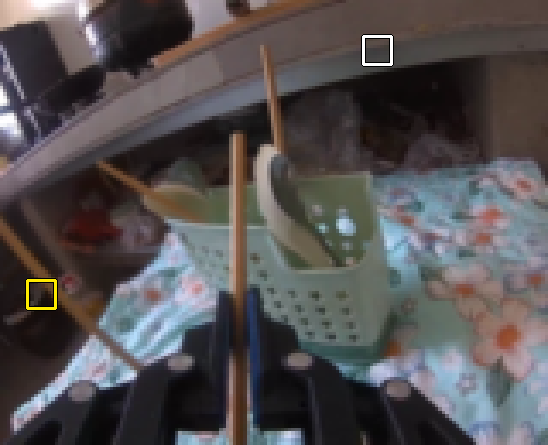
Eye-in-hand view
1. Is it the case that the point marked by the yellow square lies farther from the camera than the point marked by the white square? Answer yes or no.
yes
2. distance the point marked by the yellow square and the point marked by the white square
56.6 inches
